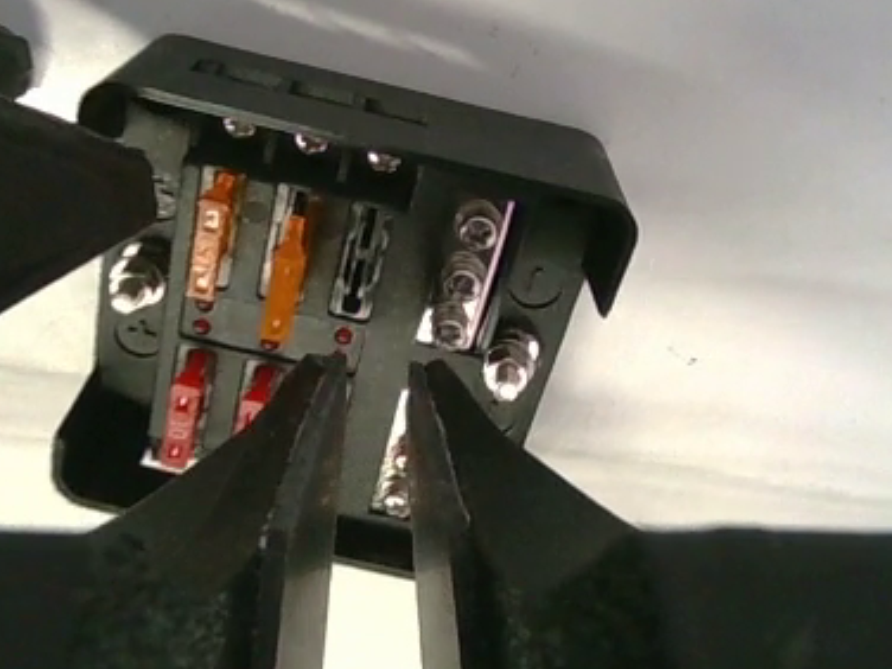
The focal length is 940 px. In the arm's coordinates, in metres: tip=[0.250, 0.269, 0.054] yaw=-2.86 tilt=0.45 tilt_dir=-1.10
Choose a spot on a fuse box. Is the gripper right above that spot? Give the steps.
Fuse box: pixel (376, 224)
Where the gripper would land: (367, 328)
Error right in the image ≈ 0.002 m
Error up in the image ≈ 0.020 m
Image right, in the arm's axes = (cos(yaw), sin(yaw)) = (cos(-2.86), sin(-2.86)) = (-0.961, -0.278)
Image up, in the arm's axes = (-sin(yaw), cos(yaw)) = (0.278, -0.961)
Move = error right × image right + error up × image up = 0.002 × (-0.961, -0.278) + 0.020 × (0.278, -0.961) = (0.004, -0.020) m
New position = tip + move = (0.250, 0.269) + (0.004, -0.020) = (0.254, 0.249) m
Length of the move = √(0.004² + (-0.020)²) = 0.02040 m
Lined up (within 0.02 m)? 0.02040 ≥ 0.02, so no
